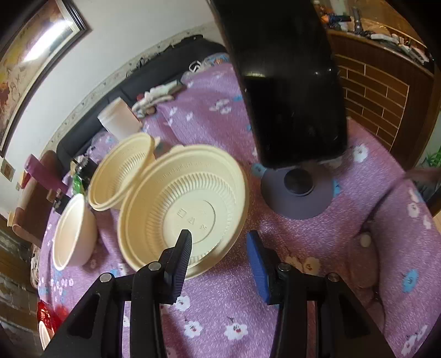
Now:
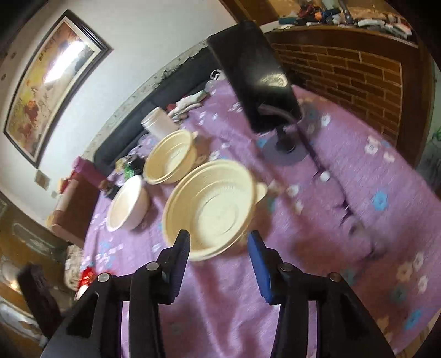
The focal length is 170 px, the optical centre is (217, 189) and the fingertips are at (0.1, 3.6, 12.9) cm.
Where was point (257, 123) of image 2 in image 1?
[272, 151]
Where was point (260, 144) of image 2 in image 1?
[258, 172]
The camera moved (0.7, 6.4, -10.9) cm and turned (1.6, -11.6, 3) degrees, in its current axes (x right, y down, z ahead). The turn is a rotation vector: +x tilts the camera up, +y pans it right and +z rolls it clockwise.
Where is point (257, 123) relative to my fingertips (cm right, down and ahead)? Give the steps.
Same point in image 1: (272, 151)
Lens distortion: small
With the camera's turn undone = (272, 151) rotated by (-1.6, 11.6, -3) degrees = (311, 149)
Shift in x = 311 - 257 = 54 px
Pixels from centre = 311 - 217 = 94 px
Depth = (focal length · move right - pixels from centre · move ahead) / shift = (170 · 0.7 - 94 · (-10.9)) / 54 = (119 - (-1024.6)) / 54 = 1143.6 / 54 = 21.2 cm
Right of the camera ≈ 5.3 cm
Down from the camera ≈ -8.9 cm
From the fingertips = (right, down, depth) - fingertips = (5.3, -8.9, 21.2) - (0.1, 3.6, 12.9) = (5.2, -12.5, 8.3) cm
Between the fingers? no
